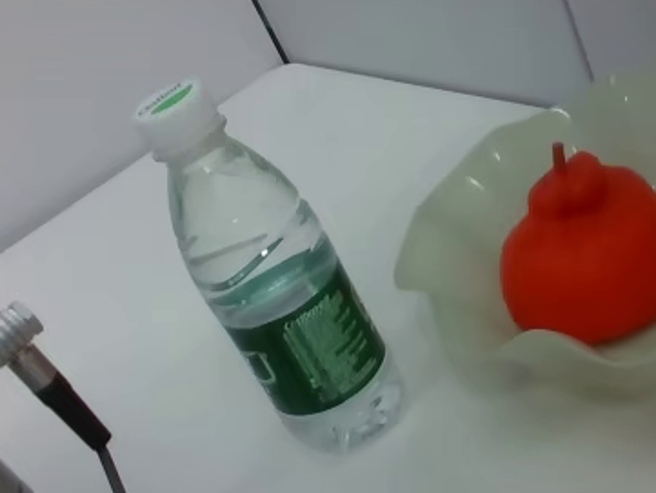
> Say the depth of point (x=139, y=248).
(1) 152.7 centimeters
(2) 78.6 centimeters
(2) 78.6 centimeters
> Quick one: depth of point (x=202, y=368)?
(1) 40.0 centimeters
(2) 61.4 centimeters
(2) 61.4 centimeters
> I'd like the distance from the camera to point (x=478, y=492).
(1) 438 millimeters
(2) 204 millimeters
(1) 438 millimeters
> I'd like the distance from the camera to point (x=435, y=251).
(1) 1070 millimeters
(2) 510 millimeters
(2) 510 millimeters
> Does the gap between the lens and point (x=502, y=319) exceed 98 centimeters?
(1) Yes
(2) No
(2) No
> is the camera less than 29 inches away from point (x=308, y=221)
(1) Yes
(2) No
(1) Yes
